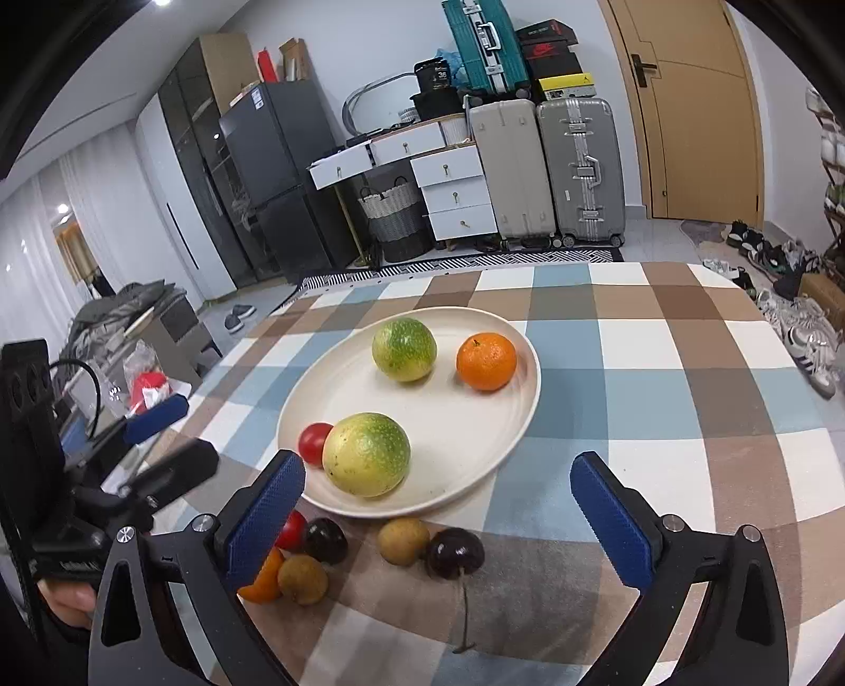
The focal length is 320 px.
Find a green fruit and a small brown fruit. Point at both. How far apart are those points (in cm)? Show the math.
Green fruit: pixel (368, 448), depth ≈ 15.9 cm
Small brown fruit: pixel (403, 539), depth ≈ 14.0 cm
Offset across the image ≈ 4.6 cm
Depth offset = 15.9 - 14.0 = 1.9 cm
Straight-line distance = √(offset across the image² + depth offset²) = √(4.6² + 1.9²) = 5.0 cm
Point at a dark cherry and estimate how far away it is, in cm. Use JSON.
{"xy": [327, 544], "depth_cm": 14.8}
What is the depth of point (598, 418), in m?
0.186
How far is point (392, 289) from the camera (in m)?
0.419
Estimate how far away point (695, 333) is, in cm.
20.9
